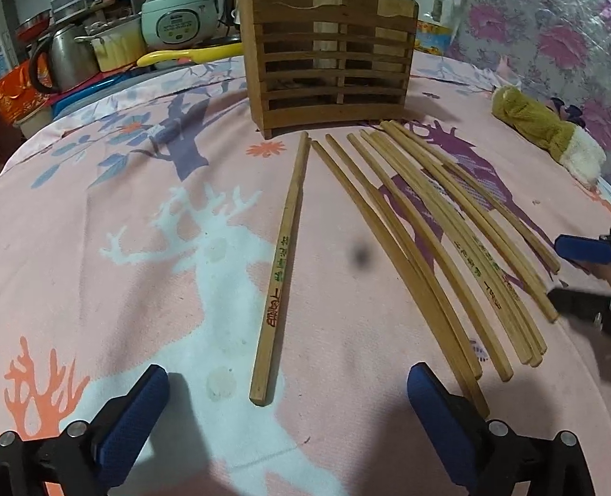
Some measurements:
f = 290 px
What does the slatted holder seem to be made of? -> Wood
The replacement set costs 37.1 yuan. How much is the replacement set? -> 37.1 yuan
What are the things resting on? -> They are on a table covered with a pale pink patterned cloth.
Is distance camera to the spot at x=406, y=326 smaller than 70 millimetres? -> no
Which object lies further away from the lens, the slatted wooden holder at x=328, y=60 or the spot at x=386, y=404? Use a full sentence. -> Comparing the spot at x=386, y=404 and the slatted wooden holder at x=328, y=60, the more distant object is the slatted wooden holder at x=328, y=60.
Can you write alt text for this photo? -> A robot gripper reaches toward a lone stick beside a group of similar ones.
